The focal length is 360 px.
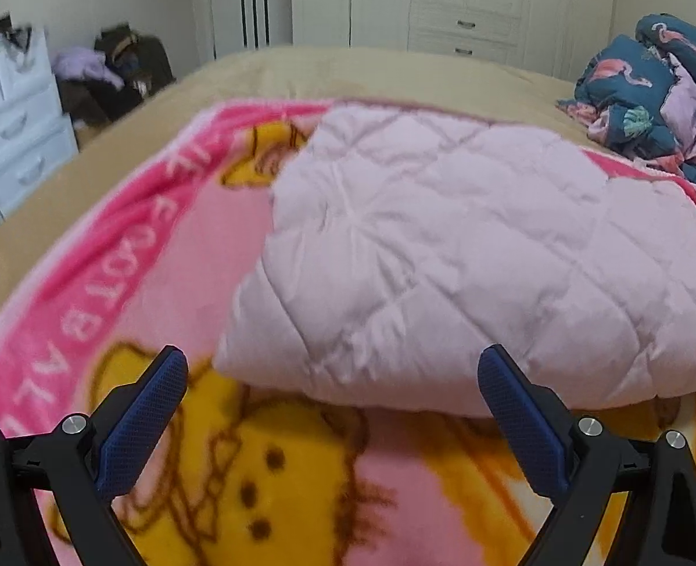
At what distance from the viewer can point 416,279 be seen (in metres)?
0.19

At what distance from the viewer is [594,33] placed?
1.69m

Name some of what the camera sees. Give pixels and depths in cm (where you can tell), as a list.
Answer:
- crumpled teal flamingo-print quilt (680,86)
- bright pink cartoon-print fleece blanket (99,289): 27.7 cm
- folded pale-pink quilted garment (494,266): 19.1 cm
- tan bed (390,68): 100.1 cm

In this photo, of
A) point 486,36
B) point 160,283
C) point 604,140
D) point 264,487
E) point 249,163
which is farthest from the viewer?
point 486,36

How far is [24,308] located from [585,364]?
45.8cm

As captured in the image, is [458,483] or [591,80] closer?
[458,483]

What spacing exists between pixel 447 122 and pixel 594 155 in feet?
1.60

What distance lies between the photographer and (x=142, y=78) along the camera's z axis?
4.502 feet

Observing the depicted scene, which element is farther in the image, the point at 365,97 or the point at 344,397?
the point at 365,97

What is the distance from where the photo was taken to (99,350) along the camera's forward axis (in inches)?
9.13

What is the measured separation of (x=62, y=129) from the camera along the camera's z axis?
974mm

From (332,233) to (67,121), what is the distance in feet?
4.82

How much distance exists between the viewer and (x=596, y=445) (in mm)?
60

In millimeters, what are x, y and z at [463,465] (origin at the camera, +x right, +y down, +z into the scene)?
(75, 119, 202)

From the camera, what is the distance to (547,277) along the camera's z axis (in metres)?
0.18

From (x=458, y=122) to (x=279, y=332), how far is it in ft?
0.88

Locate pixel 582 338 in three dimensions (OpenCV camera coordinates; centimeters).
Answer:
(13.1, 3.4, 16.8)

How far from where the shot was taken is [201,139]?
18.65 inches
